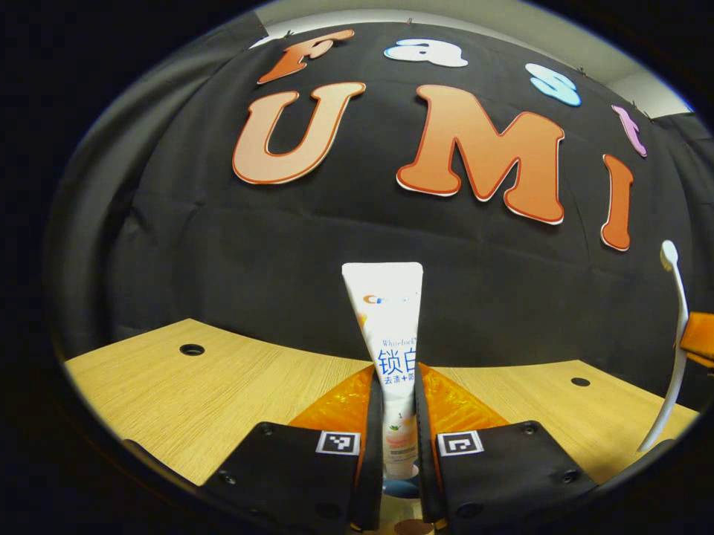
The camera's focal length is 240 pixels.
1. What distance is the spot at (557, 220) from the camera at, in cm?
41.1 cm
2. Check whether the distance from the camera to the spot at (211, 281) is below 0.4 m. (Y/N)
N
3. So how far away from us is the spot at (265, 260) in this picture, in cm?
51.2 cm
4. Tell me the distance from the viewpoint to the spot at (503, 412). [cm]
30.1 cm
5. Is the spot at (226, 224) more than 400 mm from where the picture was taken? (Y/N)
Y
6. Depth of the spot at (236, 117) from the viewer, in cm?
50.8 cm
